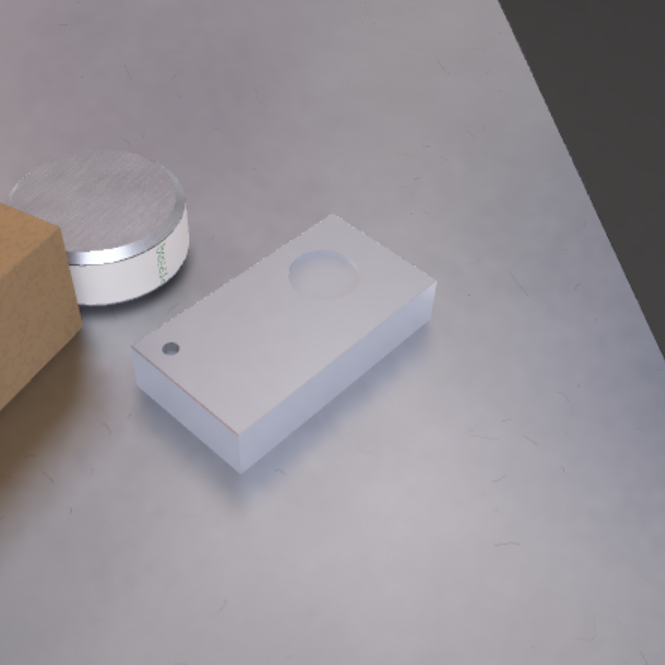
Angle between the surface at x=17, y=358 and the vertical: 0 degrees
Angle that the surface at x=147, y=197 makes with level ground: 0 degrees
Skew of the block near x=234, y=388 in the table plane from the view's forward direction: 41 degrees
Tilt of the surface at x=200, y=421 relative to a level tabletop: 90 degrees
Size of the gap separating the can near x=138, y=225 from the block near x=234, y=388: 38 mm
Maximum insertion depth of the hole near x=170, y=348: 6 mm
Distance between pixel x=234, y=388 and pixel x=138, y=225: 103 mm
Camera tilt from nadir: 42 degrees
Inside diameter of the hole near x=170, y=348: 7 mm
